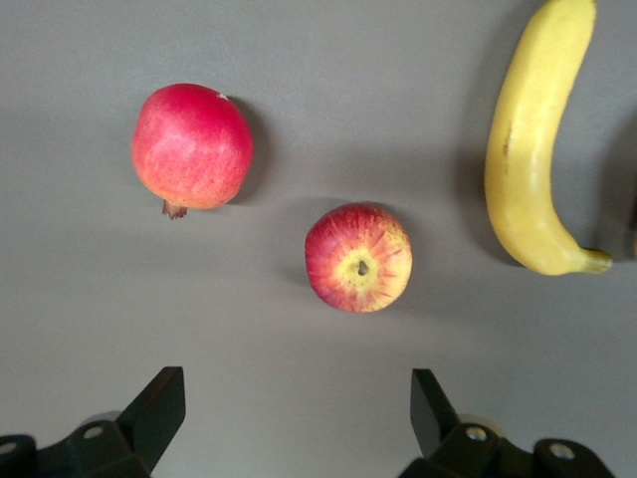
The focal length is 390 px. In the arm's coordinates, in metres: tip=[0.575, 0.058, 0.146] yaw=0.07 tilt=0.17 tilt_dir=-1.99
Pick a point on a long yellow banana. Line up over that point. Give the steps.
Long yellow banana: at (555, 37)
Where the gripper would land: (317, 302)
Error right in the image ~ 0.143 m
Error up in the image ~ 0.161 m
Image right, in the arm's axes = (cos(yaw), sin(yaw)) = (cos(0.07), sin(0.07)) = (0.998, 0.070)
Image up, in the arm's axes = (-sin(yaw), cos(yaw)) = (-0.070, 0.998)
Move = error right * image right + error up * image up = 0.143 * (0.998, 0.070) + 0.161 * (-0.070, 0.998) = (0.131, 0.171) m
Target = tip + move = (0.575, 0.058) + (0.131, 0.171) = (0.706, 0.229) m
Length of the move = sqrt(0.131**2 + 0.171**2) = 0.215 m
Lined up before the move (within 0.02 m)? 0.215 >= 0.02, so no
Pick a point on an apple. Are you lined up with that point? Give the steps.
Apple: at (359, 259)
Where the gripper would land: (317, 302)
Error right in the image ~ 0.028 m
Error up in the image ~ 0.032 m
Image right, in the arm's axes = (cos(yaw), sin(yaw)) = (cos(0.07), sin(0.07)) = (0.998, 0.070)
Image up, in the arm's axes = (-sin(yaw), cos(yaw)) = (-0.070, 0.998)
Move = error right * image right + error up * image up = 0.028 * (0.998, 0.070) + 0.032 * (-0.070, 0.998) = (0.026, 0.034) m
Target = tip + move = (0.575, 0.058) + (0.026, 0.034) = (0.601, 0.092) m
Length of the move = sqrt(0.026**2 + 0.034**2) = 0.043 m
Lined up (within 0.02 m)? 0.043 >= 0.02, so no
